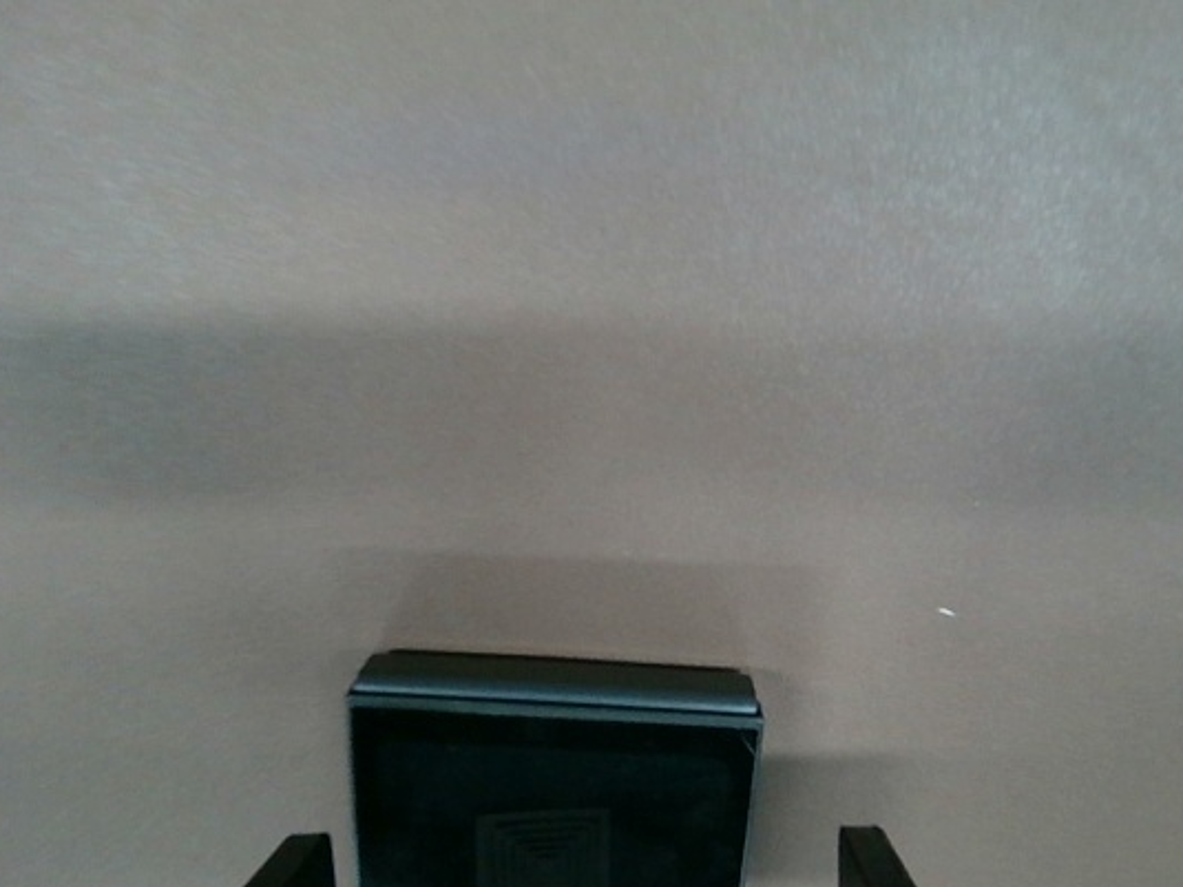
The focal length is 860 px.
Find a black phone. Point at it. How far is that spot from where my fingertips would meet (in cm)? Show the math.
Where the fingertips would meet: at (587, 846), depth ≈ 16.4 cm
Black phone: at (553, 850), depth ≈ 15.0 cm
Forward = object depth - fingertip depth = 15.0 - 16.4 = -1.4 cm
Right of the fingertips ≈ -0.5 cm
Down from the fingertips ≈ -0.4 cm
Distance = √(forward² + right² + down²) = √((-1.4)² + (-0.5)² + (-0.4)²) = 1.5 cm
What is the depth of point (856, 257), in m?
0.141
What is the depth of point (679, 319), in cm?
14.3
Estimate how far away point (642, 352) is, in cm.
14.5
